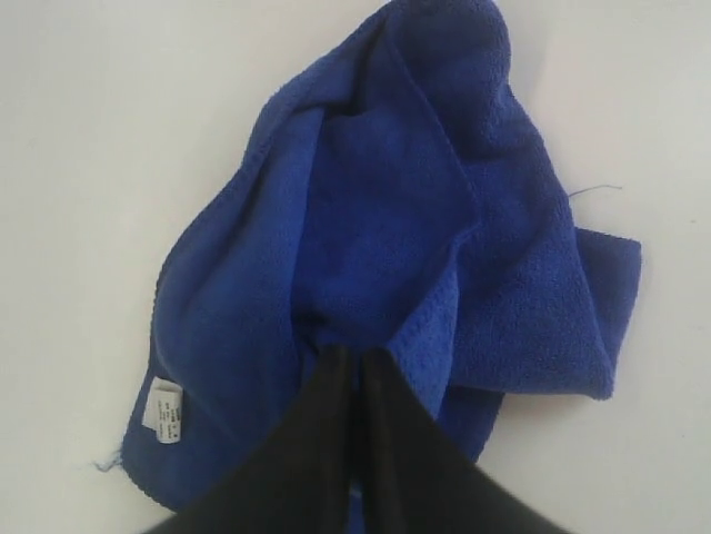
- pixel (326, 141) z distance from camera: 256 millimetres
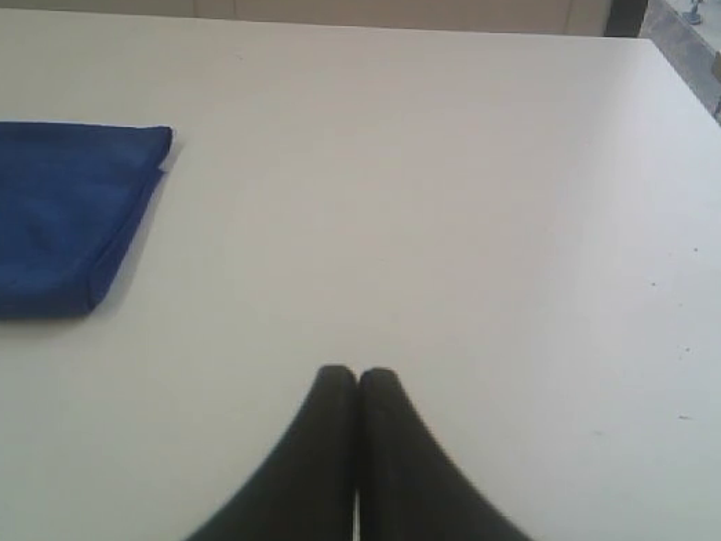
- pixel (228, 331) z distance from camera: 351 millimetres
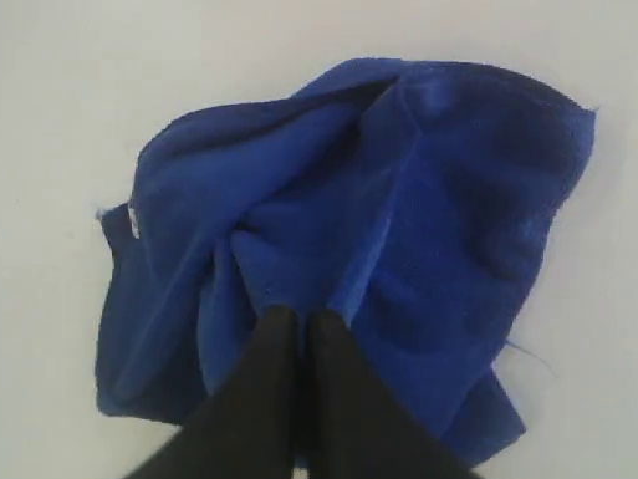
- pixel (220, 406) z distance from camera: 84 millimetres
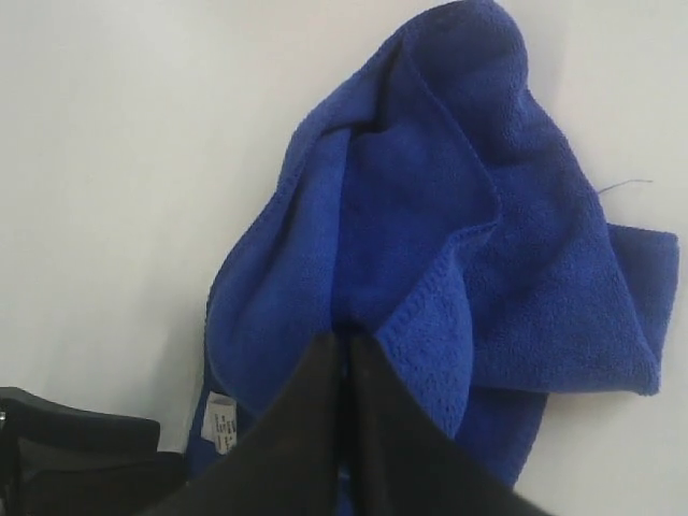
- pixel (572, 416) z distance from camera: 232 millimetres
